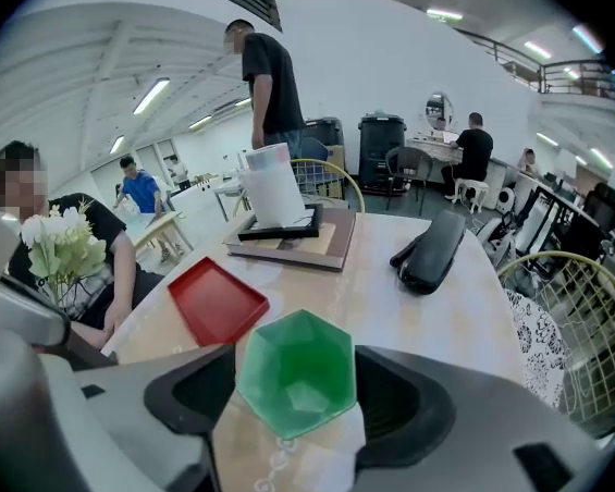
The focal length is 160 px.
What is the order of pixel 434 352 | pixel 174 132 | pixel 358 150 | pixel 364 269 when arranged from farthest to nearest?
pixel 174 132 > pixel 358 150 > pixel 364 269 > pixel 434 352

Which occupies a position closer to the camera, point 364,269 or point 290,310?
point 290,310

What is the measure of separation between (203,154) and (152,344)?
5.996 metres

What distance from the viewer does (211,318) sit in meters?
0.194

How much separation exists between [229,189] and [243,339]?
5.819 feet

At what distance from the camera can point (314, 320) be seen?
0.092m

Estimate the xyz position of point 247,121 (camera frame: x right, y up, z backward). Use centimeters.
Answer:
(-144.3, 321.2, -352.9)

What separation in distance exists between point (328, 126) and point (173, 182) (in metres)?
4.540

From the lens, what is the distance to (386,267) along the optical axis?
0.239 m

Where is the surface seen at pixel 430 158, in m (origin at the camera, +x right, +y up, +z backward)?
(1.375, 0.995, -1.532)

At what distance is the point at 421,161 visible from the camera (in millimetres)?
1643

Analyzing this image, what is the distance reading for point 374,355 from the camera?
0.066m

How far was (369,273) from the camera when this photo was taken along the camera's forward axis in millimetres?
233

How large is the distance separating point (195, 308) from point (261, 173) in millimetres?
235

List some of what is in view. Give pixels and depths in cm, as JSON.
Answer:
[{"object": "green faceted cup", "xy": [297, 372], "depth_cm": 9.9}, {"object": "tray", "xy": [217, 299], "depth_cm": 22.1}]

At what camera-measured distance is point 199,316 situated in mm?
198

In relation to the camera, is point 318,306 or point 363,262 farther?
point 363,262

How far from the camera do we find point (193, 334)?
0.176 metres
